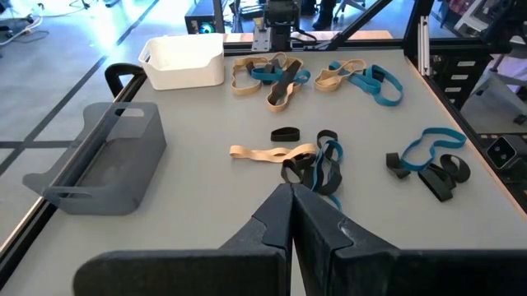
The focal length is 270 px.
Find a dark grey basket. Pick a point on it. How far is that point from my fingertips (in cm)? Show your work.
Where the fingertips would meet: pixel (290, 197), depth ≈ 11.0 cm
Dark grey basket: pixel (128, 123), depth ≈ 50.9 cm
Forward = object depth - fingertip depth = 50.9 - 11.0 = 39.9 cm
Right of the fingertips ≈ -27.3 cm
Down from the fingertips ≈ -7.1 cm
Total distance = √(forward² + right² + down²) = √(39.9² + (-27.3)² + (-7.1)²) = 48.9 cm
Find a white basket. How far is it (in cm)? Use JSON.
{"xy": [179, 58], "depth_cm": 74.0}
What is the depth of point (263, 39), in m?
0.796
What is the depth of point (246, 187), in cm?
43.5
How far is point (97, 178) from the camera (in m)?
0.452
